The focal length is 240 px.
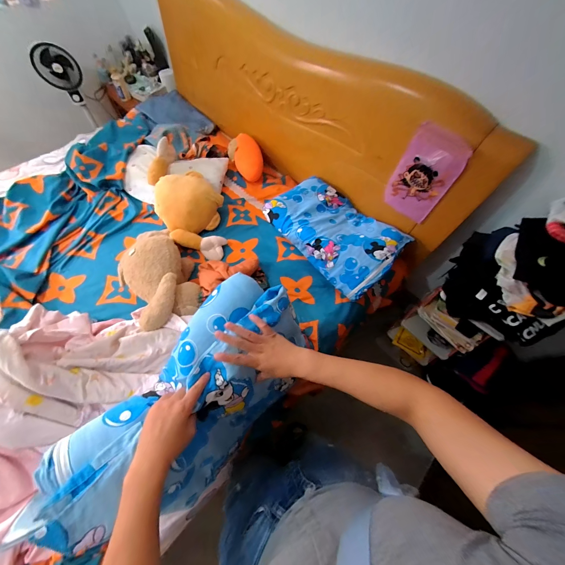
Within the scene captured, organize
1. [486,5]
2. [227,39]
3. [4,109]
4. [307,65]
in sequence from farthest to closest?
[4,109], [227,39], [307,65], [486,5]

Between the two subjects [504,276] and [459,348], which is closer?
[504,276]

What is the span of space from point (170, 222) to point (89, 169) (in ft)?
1.952

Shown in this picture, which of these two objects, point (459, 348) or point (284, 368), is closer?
point (284, 368)

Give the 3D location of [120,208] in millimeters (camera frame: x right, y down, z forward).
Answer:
(-805, -365, 1208)

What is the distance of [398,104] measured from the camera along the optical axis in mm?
791

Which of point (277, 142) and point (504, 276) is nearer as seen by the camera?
point (504, 276)

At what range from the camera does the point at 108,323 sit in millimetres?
865

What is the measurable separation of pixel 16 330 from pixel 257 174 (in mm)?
1138

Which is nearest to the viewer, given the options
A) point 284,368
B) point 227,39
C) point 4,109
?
point 284,368

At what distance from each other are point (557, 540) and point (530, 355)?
1300mm

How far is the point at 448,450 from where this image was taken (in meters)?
0.289

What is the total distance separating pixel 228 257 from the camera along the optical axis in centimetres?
108.9

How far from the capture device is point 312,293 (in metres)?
1.030

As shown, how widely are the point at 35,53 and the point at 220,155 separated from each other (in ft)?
4.179

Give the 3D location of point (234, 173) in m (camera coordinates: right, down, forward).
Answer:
(-0.265, -0.600, 1.342)

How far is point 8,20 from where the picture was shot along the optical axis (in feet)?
4.791

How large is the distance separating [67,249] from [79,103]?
1362mm

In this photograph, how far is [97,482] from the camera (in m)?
0.343

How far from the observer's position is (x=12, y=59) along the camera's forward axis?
62.17 inches

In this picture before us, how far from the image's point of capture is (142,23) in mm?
1795

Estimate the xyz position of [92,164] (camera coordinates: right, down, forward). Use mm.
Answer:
(-967, -602, 1240)

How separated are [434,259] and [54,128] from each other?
282.7 cm
